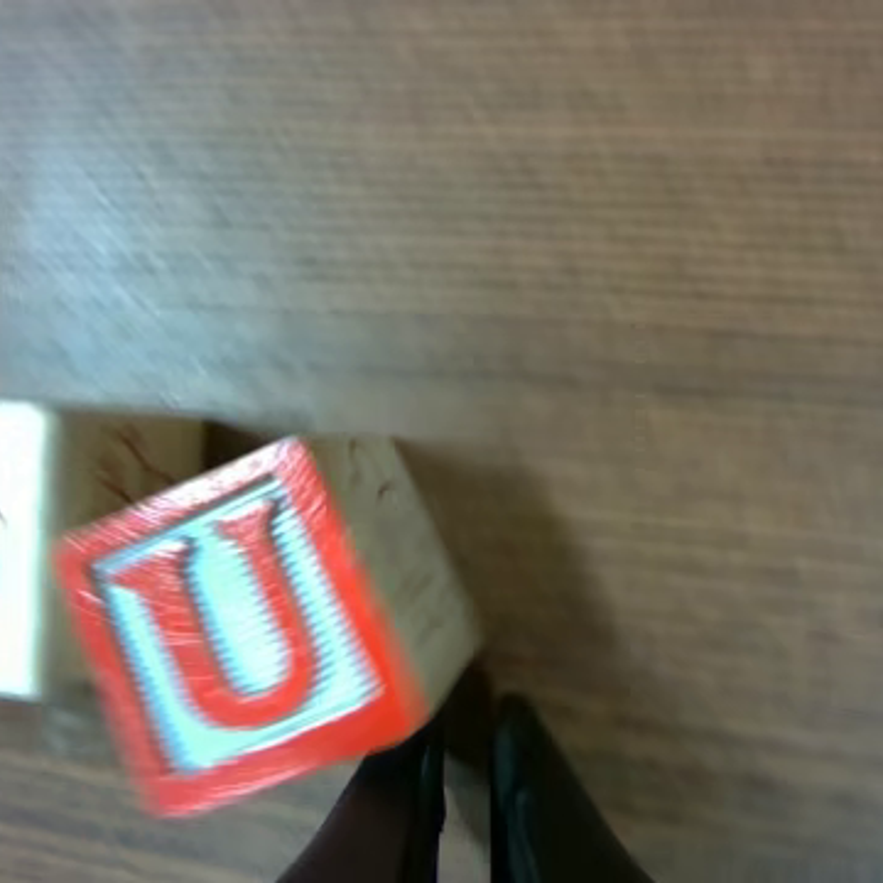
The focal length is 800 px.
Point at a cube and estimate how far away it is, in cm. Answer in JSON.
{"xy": [273, 611], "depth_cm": 7.1}
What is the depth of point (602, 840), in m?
0.060
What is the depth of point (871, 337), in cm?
9.3
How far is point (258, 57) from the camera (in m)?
0.107
